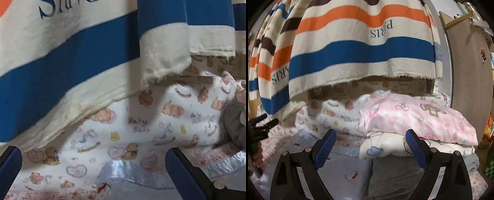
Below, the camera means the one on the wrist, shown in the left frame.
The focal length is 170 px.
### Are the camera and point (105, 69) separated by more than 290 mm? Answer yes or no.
No

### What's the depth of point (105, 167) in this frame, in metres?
0.230

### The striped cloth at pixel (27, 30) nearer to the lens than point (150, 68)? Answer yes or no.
Yes

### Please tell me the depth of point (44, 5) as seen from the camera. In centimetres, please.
11.6

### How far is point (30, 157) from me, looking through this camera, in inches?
9.1

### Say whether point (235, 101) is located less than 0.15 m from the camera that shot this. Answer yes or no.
No

